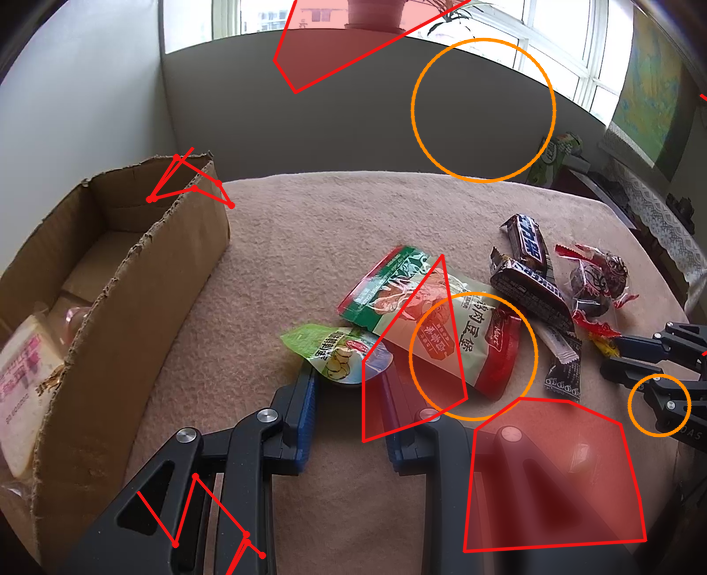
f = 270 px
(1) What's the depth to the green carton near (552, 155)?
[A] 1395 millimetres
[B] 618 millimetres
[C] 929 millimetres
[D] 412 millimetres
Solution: B
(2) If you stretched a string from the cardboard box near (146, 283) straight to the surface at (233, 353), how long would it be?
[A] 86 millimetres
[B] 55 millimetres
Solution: B
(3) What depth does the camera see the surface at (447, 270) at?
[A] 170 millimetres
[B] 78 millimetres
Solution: A
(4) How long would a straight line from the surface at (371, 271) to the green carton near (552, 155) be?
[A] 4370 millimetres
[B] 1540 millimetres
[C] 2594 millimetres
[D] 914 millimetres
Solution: D
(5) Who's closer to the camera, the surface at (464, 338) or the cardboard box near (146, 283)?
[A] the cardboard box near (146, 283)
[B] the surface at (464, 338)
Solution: A
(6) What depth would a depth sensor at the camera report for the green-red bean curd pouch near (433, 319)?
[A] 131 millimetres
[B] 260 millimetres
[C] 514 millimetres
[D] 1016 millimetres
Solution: A
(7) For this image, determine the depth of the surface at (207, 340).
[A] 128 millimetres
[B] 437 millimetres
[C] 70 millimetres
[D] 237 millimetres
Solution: A
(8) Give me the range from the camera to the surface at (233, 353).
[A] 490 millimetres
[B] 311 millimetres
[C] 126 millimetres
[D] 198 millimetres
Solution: C
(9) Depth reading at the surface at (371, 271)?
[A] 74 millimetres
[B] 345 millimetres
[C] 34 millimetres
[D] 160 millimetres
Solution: D
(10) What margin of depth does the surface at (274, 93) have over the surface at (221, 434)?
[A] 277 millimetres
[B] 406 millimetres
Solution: B
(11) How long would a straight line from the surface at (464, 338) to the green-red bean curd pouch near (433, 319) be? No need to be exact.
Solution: 19 millimetres
